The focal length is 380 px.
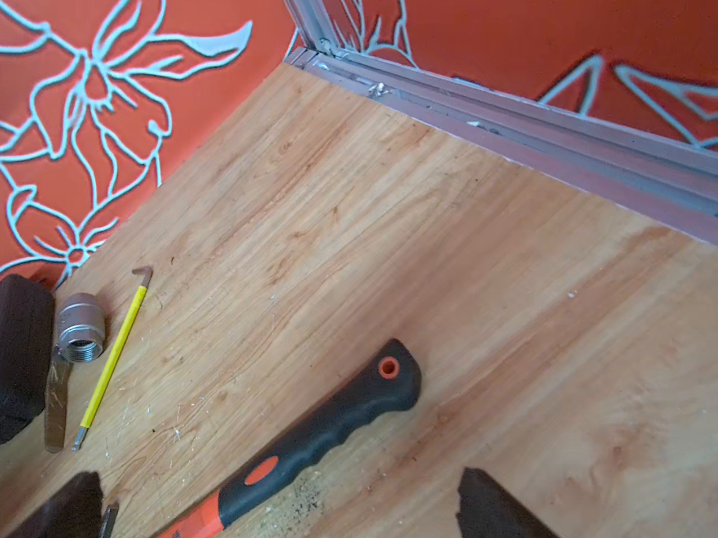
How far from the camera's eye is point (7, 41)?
34.7 centimetres

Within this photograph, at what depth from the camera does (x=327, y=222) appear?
12.94 inches

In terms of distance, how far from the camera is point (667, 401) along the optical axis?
0.640 feet

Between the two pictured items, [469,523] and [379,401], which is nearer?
[469,523]

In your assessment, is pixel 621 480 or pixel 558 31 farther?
pixel 558 31

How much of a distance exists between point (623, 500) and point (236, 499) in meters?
0.188

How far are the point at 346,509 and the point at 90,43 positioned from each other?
51.9 centimetres

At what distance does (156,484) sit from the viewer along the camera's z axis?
0.845ft

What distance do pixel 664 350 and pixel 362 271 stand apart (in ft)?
0.532

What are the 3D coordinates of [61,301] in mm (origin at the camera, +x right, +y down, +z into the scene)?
(-406, 41, 444)

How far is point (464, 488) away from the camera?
0.094 metres

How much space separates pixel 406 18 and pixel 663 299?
342 millimetres

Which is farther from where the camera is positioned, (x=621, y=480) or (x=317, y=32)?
(x=317, y=32)

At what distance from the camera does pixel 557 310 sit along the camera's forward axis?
0.230m

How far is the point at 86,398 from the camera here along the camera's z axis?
1.087 ft

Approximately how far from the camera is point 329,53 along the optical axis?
21.33 inches

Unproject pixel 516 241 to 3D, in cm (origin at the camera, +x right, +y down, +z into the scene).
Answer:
(9.2, -1.6, 25.8)

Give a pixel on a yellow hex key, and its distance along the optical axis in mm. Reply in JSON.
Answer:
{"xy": [115, 364], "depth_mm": 338}
